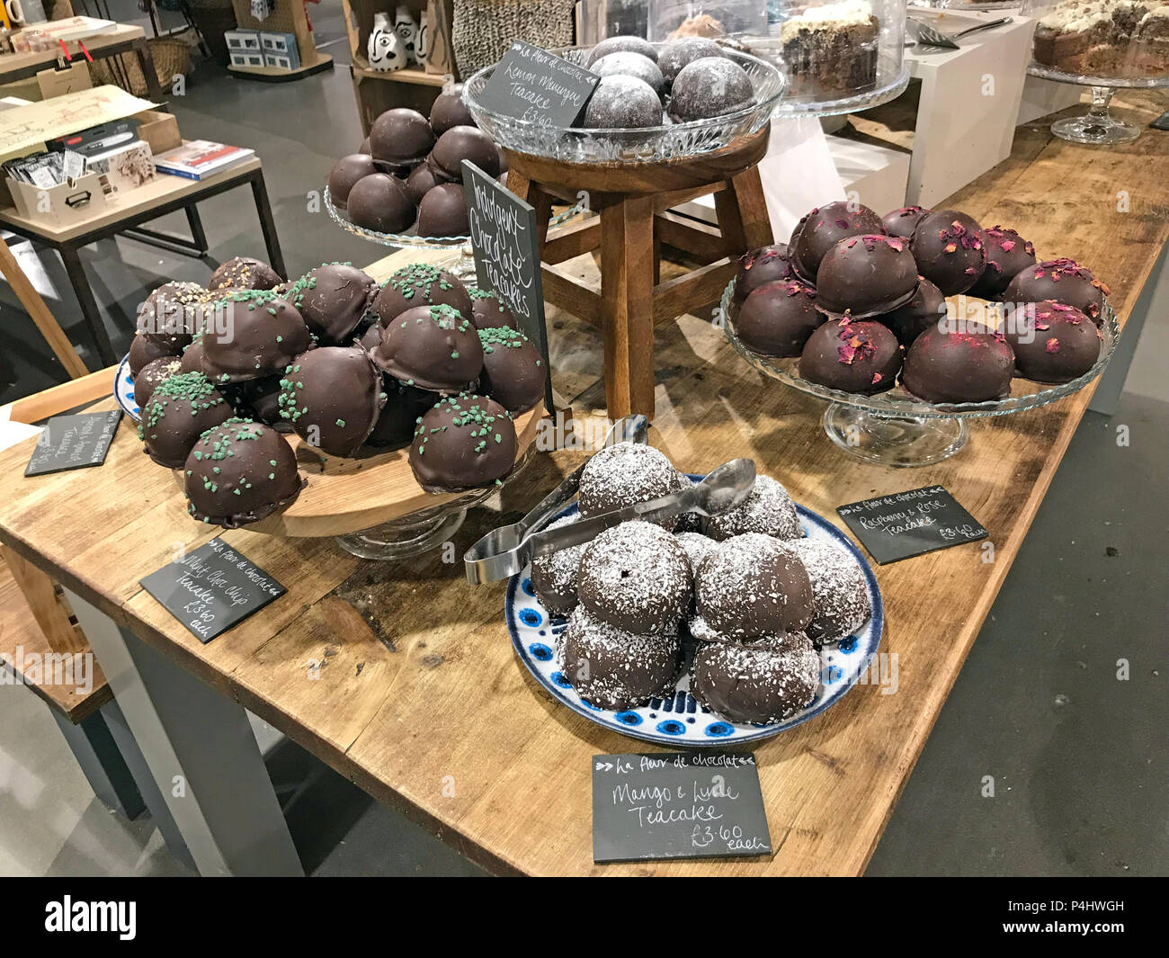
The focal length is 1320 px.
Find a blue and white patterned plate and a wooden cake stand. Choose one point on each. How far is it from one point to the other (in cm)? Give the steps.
Blue and white patterned plate: pixel (682, 703), depth ~ 74.2 cm
Wooden cake stand: pixel (642, 245), depth ~ 92.9 cm
Offset in the image plane ~ 29.1 cm
Depth offset = 92.9 - 74.2 = 18.7 cm
Distance = sqrt(offset in the image plane**2 + depth offset**2) = sqrt(29.1**2 + 18.7**2) = 34.6 cm
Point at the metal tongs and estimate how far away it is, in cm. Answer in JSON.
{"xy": [538, 541], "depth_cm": 78.5}
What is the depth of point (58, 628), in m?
1.082
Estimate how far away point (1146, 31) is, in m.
1.364
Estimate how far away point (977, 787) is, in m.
1.184
